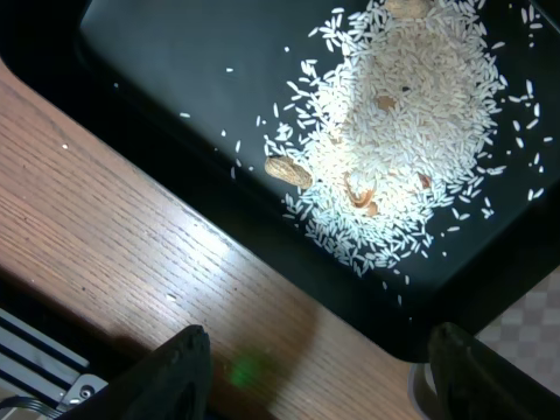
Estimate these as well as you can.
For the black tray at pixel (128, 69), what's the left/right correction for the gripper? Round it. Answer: 10 cm left
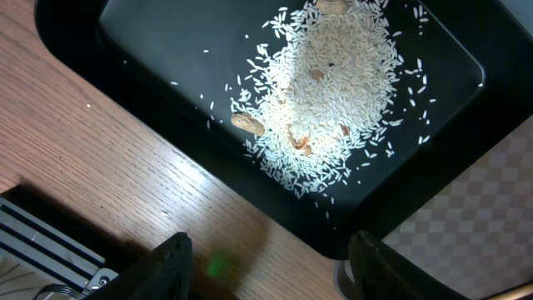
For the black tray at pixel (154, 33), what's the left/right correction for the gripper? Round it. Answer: 8 cm left
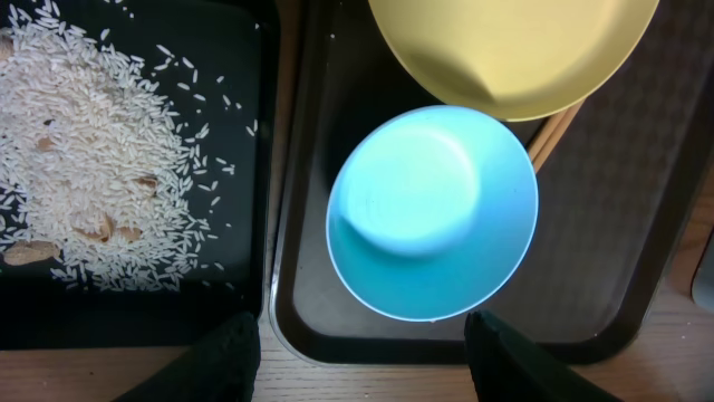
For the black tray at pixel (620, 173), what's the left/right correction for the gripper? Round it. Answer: 19 cm right
